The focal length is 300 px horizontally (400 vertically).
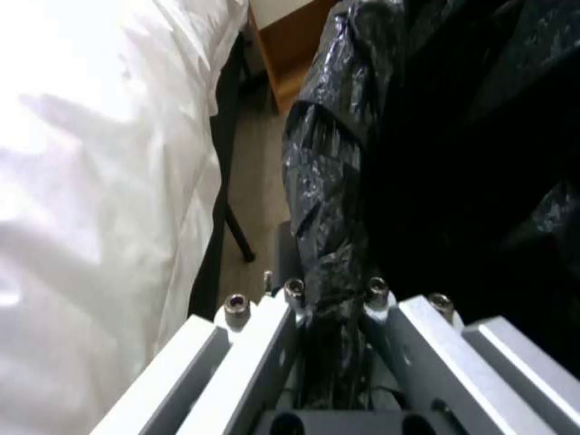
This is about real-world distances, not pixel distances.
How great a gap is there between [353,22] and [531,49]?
0.334 feet

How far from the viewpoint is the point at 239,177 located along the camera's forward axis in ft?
3.700

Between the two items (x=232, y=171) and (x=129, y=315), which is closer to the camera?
(x=129, y=315)

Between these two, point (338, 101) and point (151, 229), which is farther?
point (151, 229)

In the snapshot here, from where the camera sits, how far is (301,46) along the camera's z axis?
1.447 m

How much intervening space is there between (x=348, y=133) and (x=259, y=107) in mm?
1379

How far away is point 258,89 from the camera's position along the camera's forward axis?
156.2 centimetres

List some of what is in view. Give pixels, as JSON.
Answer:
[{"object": "black plastic liner", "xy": [329, 182]}]

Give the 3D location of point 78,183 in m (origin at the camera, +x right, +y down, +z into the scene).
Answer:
(-0.162, -0.020, 0.227)

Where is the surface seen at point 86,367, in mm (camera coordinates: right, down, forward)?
(-136, 76, 198)

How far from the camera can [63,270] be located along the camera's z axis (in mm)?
197

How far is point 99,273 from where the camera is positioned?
8.80 inches

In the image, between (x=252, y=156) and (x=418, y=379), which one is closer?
(x=418, y=379)

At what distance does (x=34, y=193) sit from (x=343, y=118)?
208mm

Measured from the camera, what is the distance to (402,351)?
0.085 m

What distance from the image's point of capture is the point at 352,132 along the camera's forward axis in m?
0.111

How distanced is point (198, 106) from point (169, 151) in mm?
140

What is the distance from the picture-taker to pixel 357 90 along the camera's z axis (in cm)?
11.6
